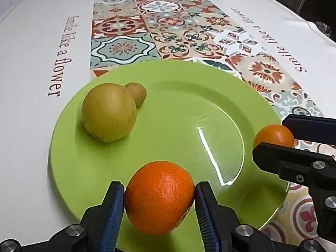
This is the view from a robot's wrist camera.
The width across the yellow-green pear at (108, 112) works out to 4.7 cm.
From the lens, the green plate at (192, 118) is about 22.6 cm away.
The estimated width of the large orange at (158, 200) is 3.3 cm.
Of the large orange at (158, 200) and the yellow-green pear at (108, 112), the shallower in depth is the large orange.
